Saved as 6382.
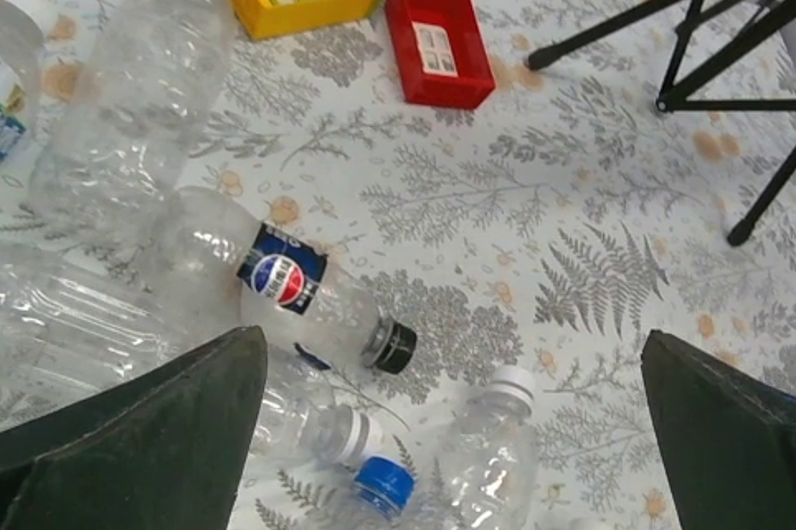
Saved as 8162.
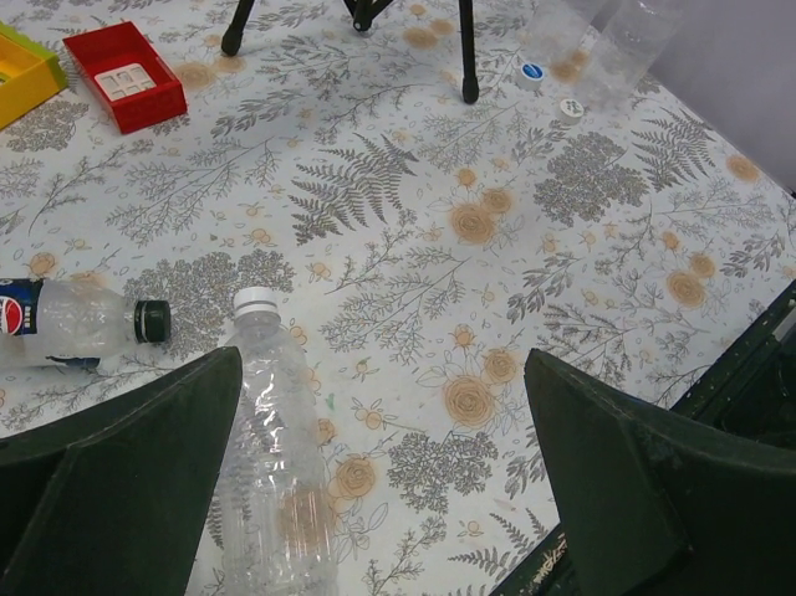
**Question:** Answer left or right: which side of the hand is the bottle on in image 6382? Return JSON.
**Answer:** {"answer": "left"}

